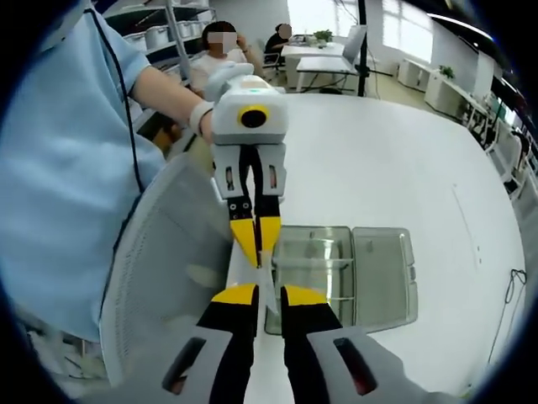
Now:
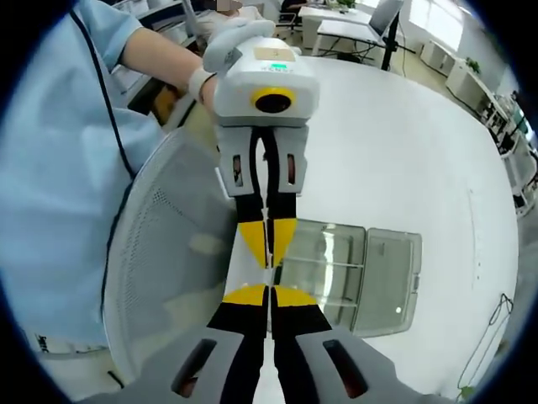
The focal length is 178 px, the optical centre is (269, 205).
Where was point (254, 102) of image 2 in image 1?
[239, 119]
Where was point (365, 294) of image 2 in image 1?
[360, 289]
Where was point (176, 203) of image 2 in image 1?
[179, 218]
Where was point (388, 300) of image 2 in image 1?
[388, 293]
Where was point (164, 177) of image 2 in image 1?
[169, 193]
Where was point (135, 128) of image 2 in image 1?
[145, 151]
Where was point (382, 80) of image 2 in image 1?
[358, 104]
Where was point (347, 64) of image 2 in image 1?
[326, 95]
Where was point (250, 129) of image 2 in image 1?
[239, 147]
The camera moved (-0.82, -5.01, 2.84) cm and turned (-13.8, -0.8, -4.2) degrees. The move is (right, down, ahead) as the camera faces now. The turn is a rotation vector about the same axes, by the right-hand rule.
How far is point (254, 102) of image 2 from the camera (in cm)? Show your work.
Same point in image 1: (239, 119)
Lens distortion: too large to triangulate
Estimated depth ≈ 9.6 cm
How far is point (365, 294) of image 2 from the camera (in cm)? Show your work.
Same point in image 1: (360, 289)
Lens distortion: too large to triangulate
Estimated depth ≈ 20.4 cm
